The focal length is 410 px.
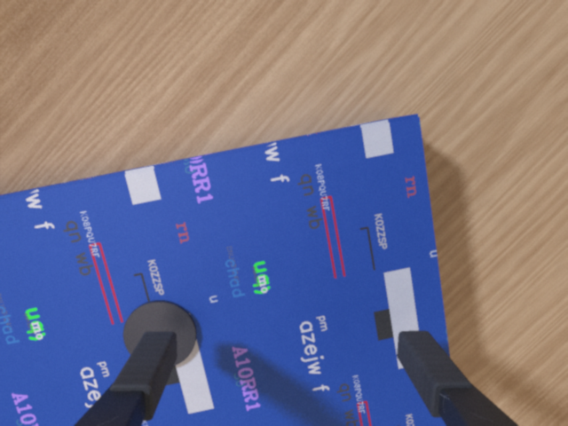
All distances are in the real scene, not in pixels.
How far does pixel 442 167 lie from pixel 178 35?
115mm

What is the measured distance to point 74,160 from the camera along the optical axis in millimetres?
159

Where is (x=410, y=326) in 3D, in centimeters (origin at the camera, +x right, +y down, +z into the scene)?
(4.6, 4.1, 14.9)

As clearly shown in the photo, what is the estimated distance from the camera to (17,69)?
0.498 ft

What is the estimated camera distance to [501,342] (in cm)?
18.4

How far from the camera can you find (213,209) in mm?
137

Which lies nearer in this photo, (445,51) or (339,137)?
(339,137)

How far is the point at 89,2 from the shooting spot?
14.9 centimetres

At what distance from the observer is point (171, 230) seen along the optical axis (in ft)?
0.452

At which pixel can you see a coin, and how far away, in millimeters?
(161, 320), 141 millimeters

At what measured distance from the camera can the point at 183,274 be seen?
141mm

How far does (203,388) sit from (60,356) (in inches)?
1.99

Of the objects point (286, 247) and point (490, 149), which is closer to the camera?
point (286, 247)

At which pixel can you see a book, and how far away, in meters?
(251,276), 0.142 meters

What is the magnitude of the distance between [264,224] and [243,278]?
0.020 metres

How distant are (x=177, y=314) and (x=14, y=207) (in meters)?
0.063

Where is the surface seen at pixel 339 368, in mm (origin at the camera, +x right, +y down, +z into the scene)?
(20, 57, 151)

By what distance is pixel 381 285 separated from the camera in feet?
0.479

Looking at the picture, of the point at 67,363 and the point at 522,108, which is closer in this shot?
the point at 67,363
